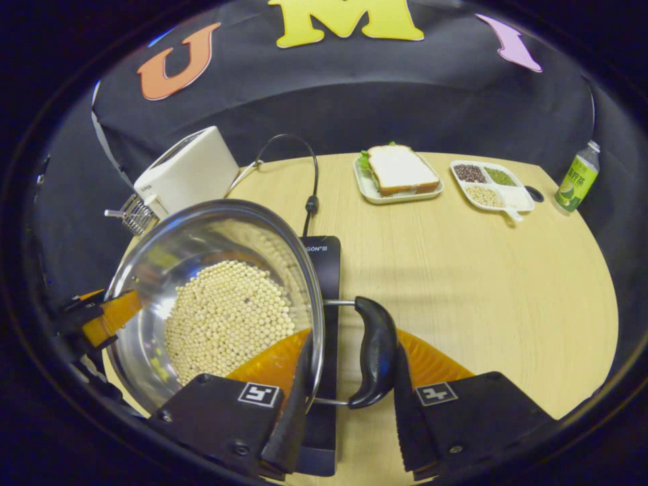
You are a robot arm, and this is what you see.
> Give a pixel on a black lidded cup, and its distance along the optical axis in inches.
There isn't a black lidded cup in this view.
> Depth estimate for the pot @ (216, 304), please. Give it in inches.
About 8 inches
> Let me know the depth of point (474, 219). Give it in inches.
About 12 inches
